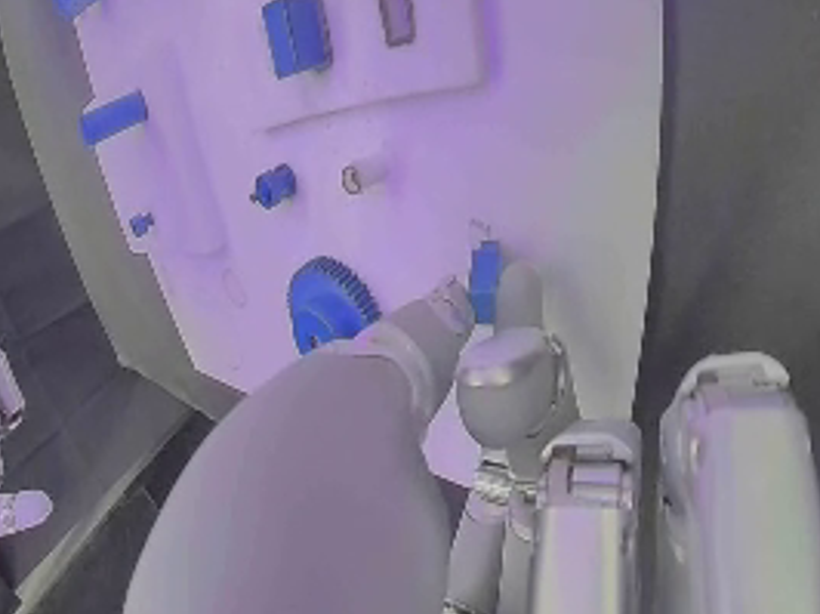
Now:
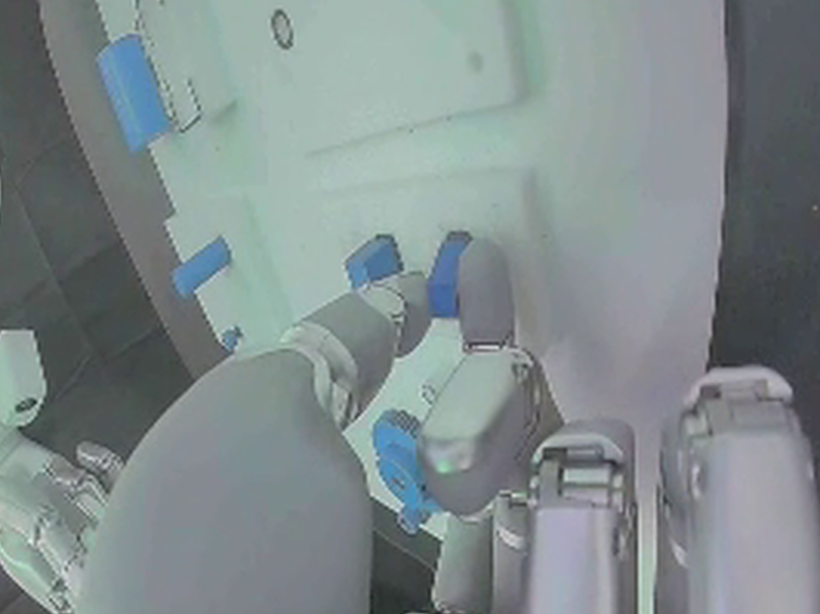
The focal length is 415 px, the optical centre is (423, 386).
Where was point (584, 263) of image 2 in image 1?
out of view
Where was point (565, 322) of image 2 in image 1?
[502, 33]
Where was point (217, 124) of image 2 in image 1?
out of view
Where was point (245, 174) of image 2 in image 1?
[170, 11]
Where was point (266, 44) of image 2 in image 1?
out of view
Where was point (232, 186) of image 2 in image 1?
[156, 35]
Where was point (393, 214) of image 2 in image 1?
out of view
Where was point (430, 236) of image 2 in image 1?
out of view
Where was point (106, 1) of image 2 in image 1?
out of view
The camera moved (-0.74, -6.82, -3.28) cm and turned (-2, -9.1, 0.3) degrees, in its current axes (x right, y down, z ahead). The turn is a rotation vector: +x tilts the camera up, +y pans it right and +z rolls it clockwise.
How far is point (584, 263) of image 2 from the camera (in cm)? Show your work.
Same point in image 1: out of view, so can't triangulate
Depth ~ 11.2 cm
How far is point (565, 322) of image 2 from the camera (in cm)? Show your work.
Same point in image 1: (502, 33)
Lens distortion: too large to triangulate
Depth ~ 12.7 cm
